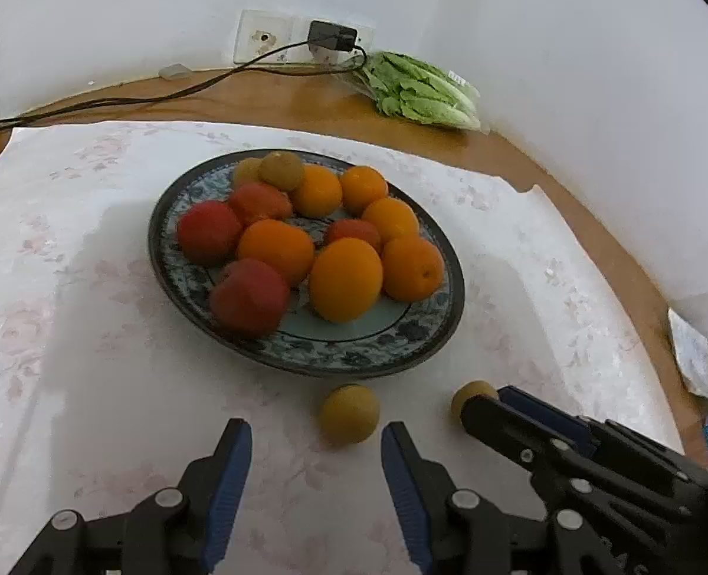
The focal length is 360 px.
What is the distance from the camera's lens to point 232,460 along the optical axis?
86 millimetres

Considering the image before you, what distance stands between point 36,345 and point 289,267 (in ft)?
0.406

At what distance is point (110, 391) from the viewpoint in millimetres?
117

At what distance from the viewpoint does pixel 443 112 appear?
1.505 ft

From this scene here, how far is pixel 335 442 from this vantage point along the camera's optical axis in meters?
0.139

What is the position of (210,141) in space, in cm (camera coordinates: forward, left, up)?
(26.4, 11.2, 12.3)

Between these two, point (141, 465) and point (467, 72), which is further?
point (467, 72)

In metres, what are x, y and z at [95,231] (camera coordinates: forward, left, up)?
(0.166, 0.143, 0.037)

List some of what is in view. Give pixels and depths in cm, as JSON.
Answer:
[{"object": "blue patterned plate", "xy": [376, 347], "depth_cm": 16.9}, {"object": "floral white cloth", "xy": [34, 347], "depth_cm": 11.3}, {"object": "round wooden table", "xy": [270, 99], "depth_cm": 37.3}]

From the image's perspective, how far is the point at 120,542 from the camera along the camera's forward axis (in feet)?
0.173

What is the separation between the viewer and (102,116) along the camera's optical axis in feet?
0.858

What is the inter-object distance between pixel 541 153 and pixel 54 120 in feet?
2.400

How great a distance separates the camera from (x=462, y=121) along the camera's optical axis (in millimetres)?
463

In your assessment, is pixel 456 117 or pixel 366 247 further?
pixel 456 117

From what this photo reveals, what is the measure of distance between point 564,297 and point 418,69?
36.8cm

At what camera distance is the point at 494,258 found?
0.276m

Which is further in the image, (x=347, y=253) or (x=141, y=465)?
(x=347, y=253)

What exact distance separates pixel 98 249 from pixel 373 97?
0.405m
